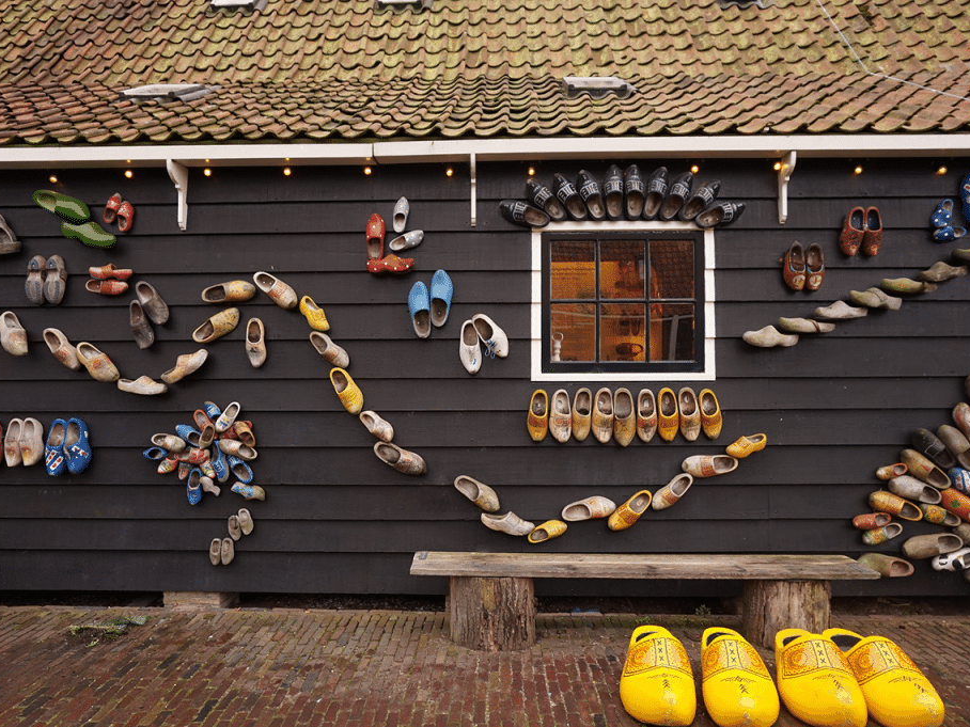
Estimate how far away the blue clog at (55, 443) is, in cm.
352.0
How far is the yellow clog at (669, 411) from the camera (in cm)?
343.6
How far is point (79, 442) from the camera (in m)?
3.533
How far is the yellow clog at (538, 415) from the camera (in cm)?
346.3
